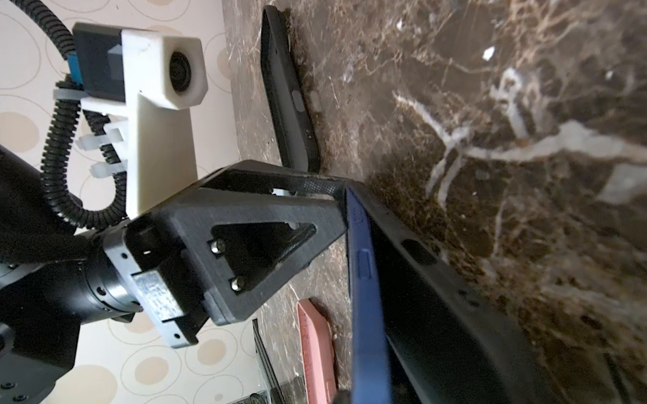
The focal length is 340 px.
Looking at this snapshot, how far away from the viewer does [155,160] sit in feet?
0.62

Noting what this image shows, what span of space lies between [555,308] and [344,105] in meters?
0.16

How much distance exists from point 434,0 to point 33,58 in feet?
2.28

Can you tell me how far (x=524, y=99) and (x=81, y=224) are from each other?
0.22 m

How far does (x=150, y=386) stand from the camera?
2.416 ft

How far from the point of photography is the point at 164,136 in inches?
7.51

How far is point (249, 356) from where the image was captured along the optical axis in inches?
31.76

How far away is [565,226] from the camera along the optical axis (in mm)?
82

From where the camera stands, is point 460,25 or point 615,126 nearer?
point 615,126

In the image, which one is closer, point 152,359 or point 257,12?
point 257,12

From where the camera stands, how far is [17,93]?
60.3 cm

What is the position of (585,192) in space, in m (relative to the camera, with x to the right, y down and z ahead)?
(0.067, -0.002, 0.076)

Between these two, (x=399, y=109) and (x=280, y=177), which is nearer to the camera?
(x=399, y=109)

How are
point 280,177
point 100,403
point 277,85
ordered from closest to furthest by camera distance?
point 280,177, point 277,85, point 100,403

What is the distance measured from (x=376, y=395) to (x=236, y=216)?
118 millimetres

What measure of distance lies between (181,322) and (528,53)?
182 mm

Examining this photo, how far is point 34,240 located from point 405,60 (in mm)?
203

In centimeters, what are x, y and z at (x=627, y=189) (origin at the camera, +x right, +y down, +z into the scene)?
(7.0, -0.3, 6.7)

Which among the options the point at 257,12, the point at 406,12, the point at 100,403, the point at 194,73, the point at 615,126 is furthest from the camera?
the point at 100,403

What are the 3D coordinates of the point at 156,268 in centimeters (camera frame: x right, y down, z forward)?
(-7.4, 2.9, 16.4)

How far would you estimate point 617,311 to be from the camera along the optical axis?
0.07 meters

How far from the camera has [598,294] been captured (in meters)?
0.07

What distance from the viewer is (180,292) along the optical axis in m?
0.17
